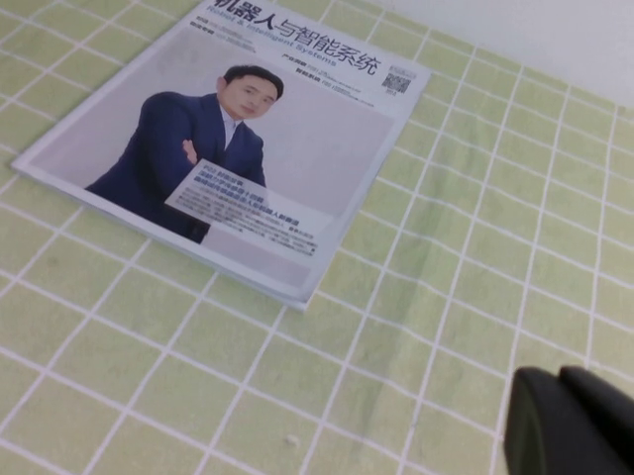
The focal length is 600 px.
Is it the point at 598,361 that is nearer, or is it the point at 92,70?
the point at 598,361

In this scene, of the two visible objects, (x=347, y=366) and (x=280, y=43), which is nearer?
(x=347, y=366)

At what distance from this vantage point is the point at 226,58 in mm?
513

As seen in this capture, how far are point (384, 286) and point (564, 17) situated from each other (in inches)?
13.29

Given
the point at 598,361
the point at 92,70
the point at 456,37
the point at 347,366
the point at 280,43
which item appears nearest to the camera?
the point at 347,366

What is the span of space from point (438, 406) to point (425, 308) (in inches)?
2.70

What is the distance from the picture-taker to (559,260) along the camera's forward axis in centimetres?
45.7

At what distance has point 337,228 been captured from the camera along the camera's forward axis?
1.409 feet

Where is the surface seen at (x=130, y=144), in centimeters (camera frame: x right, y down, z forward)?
(-13.2, -7.6, 43.3)

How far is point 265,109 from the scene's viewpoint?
48.7 cm

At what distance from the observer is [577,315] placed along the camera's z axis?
0.43m

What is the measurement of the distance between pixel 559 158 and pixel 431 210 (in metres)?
0.15

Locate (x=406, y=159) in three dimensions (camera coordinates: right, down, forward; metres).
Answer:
(0.074, -0.074, 0.489)

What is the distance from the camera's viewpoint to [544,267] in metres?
0.45

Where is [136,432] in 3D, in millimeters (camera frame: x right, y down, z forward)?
(-94, 96, 319)

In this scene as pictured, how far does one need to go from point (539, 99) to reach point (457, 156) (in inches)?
5.29

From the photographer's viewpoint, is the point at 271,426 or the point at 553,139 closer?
the point at 271,426

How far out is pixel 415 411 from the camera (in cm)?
35.8

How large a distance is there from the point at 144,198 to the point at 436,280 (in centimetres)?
20.9

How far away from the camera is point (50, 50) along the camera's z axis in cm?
47.6

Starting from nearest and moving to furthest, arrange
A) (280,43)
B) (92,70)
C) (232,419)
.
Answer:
(232,419) → (92,70) → (280,43)

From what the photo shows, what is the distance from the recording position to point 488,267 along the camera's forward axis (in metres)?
0.44

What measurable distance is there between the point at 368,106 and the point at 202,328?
0.843 ft
